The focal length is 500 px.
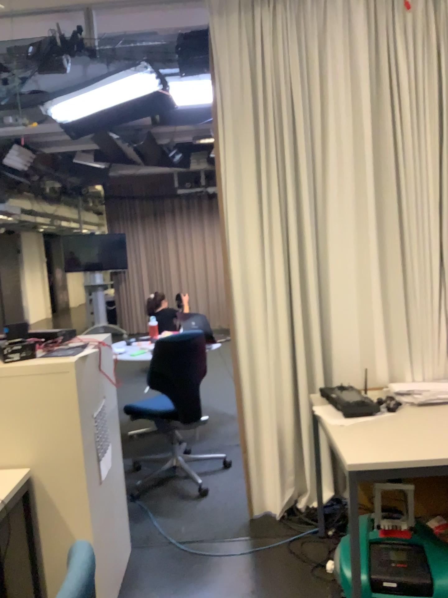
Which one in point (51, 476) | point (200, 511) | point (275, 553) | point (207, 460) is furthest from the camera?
point (207, 460)

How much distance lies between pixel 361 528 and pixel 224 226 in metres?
1.51

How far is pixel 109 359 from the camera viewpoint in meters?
2.26

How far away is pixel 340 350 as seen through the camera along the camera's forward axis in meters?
2.68

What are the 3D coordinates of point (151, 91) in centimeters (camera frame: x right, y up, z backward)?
(-66, 185, -449)

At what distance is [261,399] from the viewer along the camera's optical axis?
2.70 m

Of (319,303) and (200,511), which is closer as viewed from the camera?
(319,303)

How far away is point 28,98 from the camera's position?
278cm

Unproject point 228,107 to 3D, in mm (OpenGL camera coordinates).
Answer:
(19, 959, -2531)

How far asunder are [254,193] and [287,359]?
2.91 ft

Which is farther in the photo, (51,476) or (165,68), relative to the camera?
(165,68)

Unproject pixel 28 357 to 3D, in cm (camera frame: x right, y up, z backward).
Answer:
(-76, -23, -194)

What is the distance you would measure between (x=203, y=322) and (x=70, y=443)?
169 centimetres

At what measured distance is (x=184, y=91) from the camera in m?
4.62

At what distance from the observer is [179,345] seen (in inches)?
120

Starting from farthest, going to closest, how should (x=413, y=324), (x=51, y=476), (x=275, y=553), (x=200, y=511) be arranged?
(x=200, y=511), (x=413, y=324), (x=275, y=553), (x=51, y=476)

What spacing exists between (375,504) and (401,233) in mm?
1331

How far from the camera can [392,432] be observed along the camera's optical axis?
1938 mm

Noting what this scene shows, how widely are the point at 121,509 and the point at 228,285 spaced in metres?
1.20

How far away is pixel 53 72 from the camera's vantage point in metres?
2.77

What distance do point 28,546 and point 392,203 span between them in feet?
7.48

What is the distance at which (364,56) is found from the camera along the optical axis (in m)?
2.51
